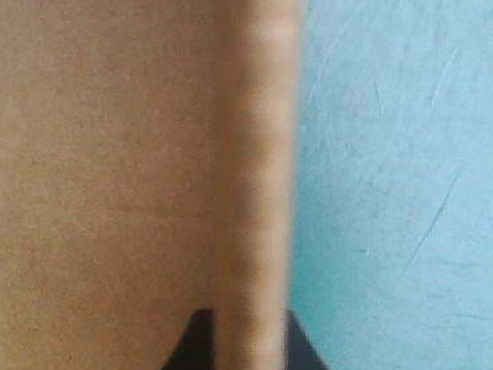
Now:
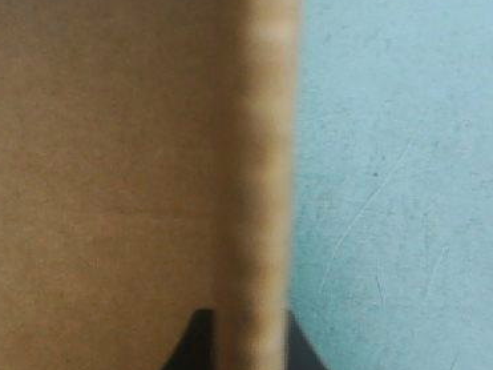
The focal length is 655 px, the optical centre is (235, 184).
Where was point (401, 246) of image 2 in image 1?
[406, 45]
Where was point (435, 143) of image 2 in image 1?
out of view
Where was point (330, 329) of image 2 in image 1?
[317, 142]
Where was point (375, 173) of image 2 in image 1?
out of view
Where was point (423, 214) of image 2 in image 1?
[434, 6]
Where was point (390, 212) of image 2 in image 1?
[395, 2]
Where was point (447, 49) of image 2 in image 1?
out of view
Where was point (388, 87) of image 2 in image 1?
out of view
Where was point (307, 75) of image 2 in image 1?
out of view
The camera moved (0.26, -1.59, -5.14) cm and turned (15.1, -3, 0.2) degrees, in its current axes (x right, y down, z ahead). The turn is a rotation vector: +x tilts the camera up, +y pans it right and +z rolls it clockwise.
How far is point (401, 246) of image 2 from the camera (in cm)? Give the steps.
In image 1: (406, 45)
Lens distortion: small
Without the rotation = (406, 45) rotated by (-15.1, 3, -0.2) degrees = (439, 218)
Disparity in x = 439 - 401 = 38 px
Pixels from centre = 439 - 235 = 204 px
Depth = (focal length × move right - pixels from centre × move ahead) / disparity = (655 × 0.26 - 204 × (-5.14)) / 38 = (170.3 - (-1048.56)) / 38 = 1218.86 / 38 = 32.1 cm
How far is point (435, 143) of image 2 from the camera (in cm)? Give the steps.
In image 1: out of view, so can't triangulate
Depth by eye ≈ 33.3 cm
